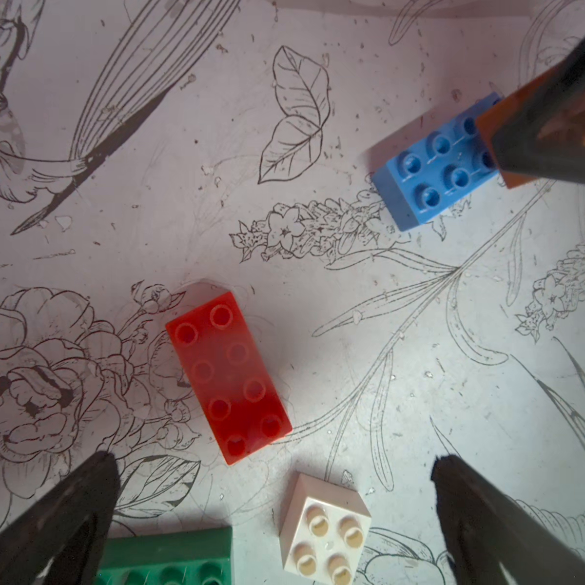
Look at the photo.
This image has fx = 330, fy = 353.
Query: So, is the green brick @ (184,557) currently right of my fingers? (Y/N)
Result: N.
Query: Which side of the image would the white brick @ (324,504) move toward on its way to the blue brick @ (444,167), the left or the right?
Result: Right.
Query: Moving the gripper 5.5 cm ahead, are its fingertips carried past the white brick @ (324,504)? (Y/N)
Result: Y.
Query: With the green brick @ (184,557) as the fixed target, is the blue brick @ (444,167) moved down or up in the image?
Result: Down.
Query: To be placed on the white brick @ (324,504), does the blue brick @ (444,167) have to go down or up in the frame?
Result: Down.
